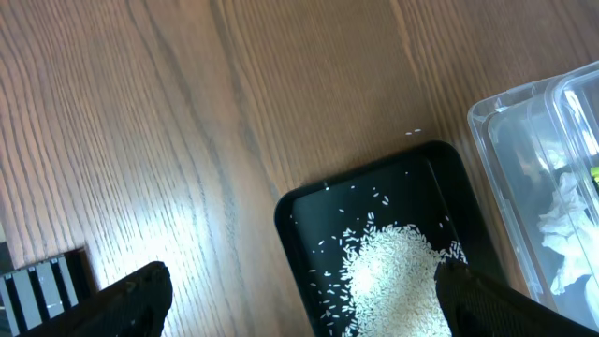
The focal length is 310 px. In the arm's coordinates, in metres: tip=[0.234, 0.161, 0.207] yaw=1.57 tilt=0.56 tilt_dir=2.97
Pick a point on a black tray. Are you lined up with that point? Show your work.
Black tray: at (421, 178)
Going straight down, the gripper lands at: (277, 222)
Gap right in the image ≈ 0.153 m
Gap up in the image ≈ 0.045 m
Image right, in the arm's axes = (cos(yaw), sin(yaw)) = (cos(1.57), sin(1.57)) = (0.001, 1.000)
Image up, in the arm's axes = (-sin(yaw), cos(yaw)) = (-1.000, 0.001)
Move = gap right * image right + gap up * image up = 0.153 * (0.001, 1.000) + 0.045 * (-1.000, 0.001) = (-0.045, 0.153) m
New position = tip + move = (0.234, 0.161) + (-0.045, 0.153) = (0.189, 0.314) m
Length of the move = sqrt((-0.045)^2 + 0.153^2) = 0.159 m
Lined up (within 0.02 m)? 0.159 >= 0.02, so no
